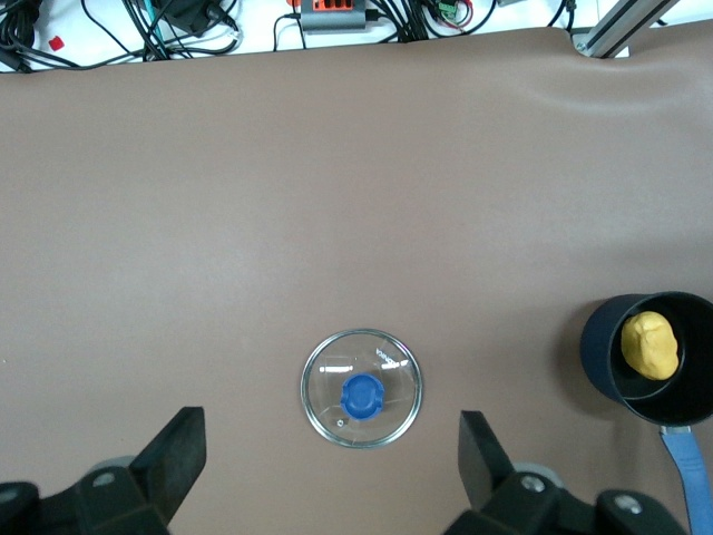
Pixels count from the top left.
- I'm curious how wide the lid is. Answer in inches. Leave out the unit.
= 6.8
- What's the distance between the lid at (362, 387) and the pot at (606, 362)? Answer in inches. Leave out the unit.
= 12.5
